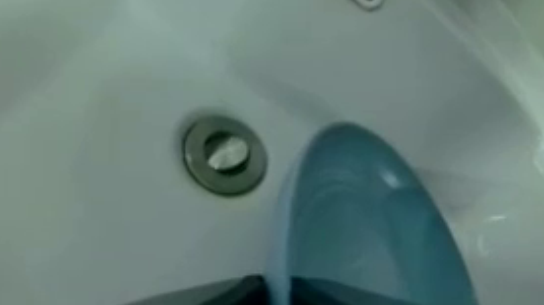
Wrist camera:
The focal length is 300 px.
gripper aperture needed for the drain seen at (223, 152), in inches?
2.5 in

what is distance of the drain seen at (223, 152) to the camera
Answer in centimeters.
21.4 cm

